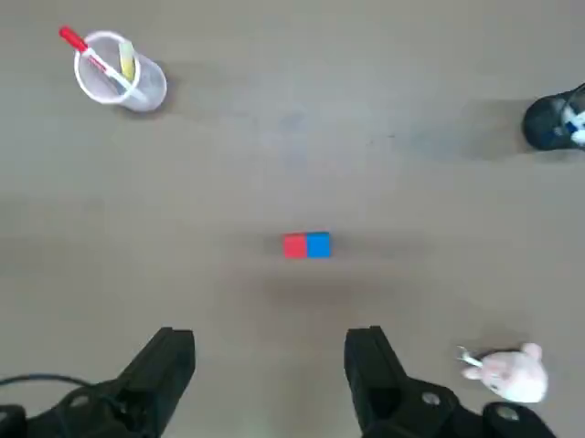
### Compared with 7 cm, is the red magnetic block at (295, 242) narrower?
Yes.

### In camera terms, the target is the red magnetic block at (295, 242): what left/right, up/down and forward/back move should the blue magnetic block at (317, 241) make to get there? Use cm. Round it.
Left: 3 cm, down: 0 cm and forward: 1 cm.

